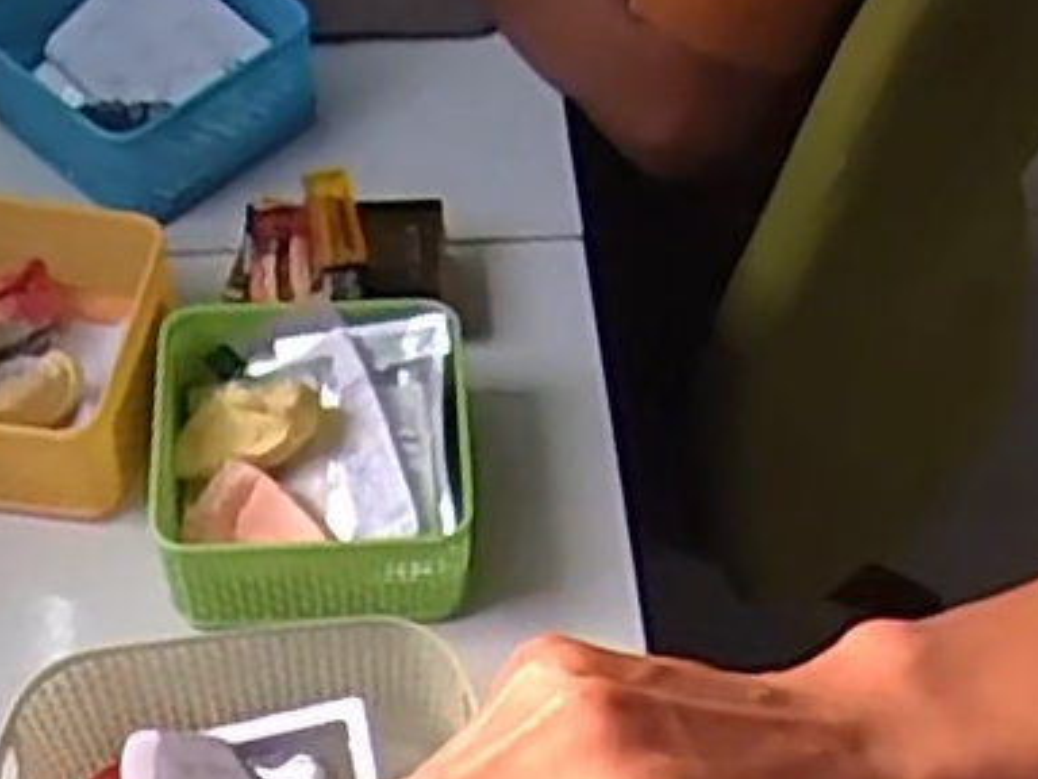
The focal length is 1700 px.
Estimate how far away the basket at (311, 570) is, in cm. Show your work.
Edges: (147, 467), (474, 467)
Real span: about 14.2 cm
Span in the image = 474 - 147 = 327 px
Distance from the camera = focal length * real span / span in the image = 1700 * 14.2 / 327 = 73.8 cm
